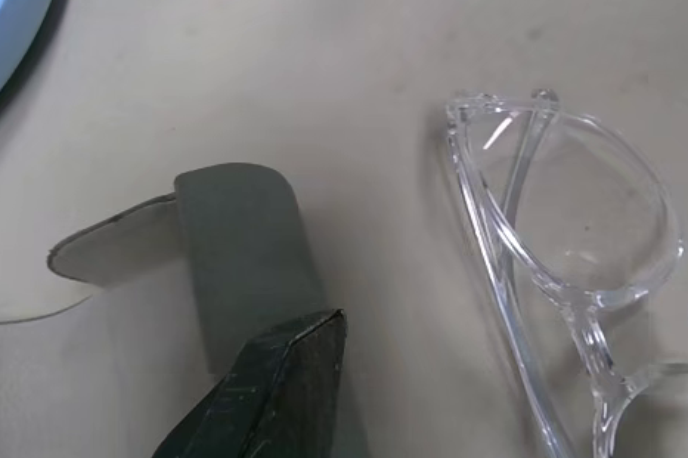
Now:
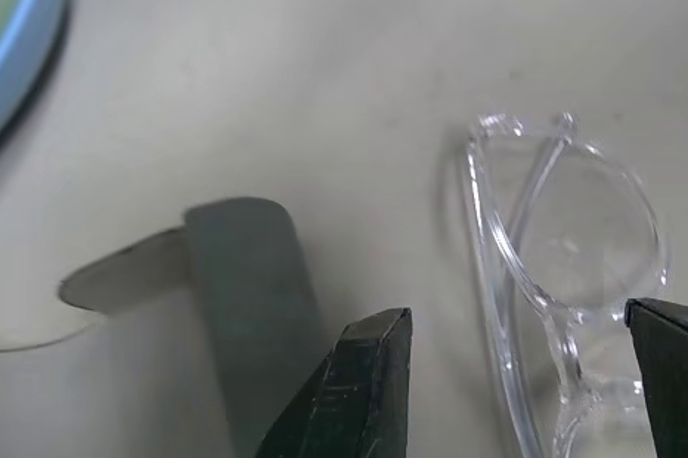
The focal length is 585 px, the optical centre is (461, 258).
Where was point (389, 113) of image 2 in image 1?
[399, 77]
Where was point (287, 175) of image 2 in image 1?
[291, 142]
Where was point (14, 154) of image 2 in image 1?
[12, 119]
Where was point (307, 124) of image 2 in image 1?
[313, 89]
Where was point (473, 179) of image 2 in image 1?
moved
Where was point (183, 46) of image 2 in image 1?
[186, 6]
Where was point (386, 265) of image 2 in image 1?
[392, 239]
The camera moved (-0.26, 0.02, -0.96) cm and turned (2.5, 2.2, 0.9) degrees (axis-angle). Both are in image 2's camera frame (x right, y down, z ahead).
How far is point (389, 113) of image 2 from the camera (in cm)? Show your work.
In image 1: (399, 77)
Lens distortion: small
Corrected for the turn = (399, 77) rotated by (-2.5, -2.2, -0.9) degrees = (374, 105)
Parallax in x = 374 - 389 = -15 px
Pixels from centre = 374 - 461 = -87 px
Depth = (focal length * move right - pixels from centre * move ahead) / parallax = (585 * (-0.26) - (-87) * (-0.96)) / (-15) = (-152.1 - 83.52) / (-15) = -235.62 / (-15) = 15.7 cm
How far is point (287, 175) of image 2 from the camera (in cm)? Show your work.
In image 1: (291, 142)
Lens distortion: small
Corrected for the turn = (291, 142) rotated by (-2.5, -2.2, -0.9) degrees = (266, 170)
Parallax in x = 266 - 287 = -21 px
Pixels from centre = 266 - 461 = -195 px
Depth = (focal length * move right - pixels from centre * move ahead) / parallax = (585 * (-0.26) - (-195) * (-0.96)) / (-21) = (-152.1 - 187.2) / (-21) = -339.3 / (-21) = 16.2 cm
